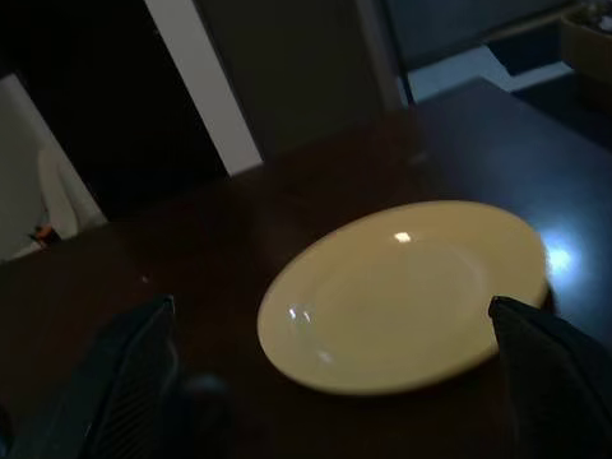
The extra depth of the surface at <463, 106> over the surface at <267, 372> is 11 inches.
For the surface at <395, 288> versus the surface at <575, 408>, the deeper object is the surface at <395, 288>.
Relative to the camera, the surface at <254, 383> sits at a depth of 14 inches.
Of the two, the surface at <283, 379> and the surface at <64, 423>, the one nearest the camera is the surface at <64, 423>.
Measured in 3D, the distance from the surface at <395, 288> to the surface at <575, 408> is 12 inches.
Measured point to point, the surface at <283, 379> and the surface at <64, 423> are 11 inches apart.
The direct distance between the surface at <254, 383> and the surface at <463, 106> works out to 18 inches.
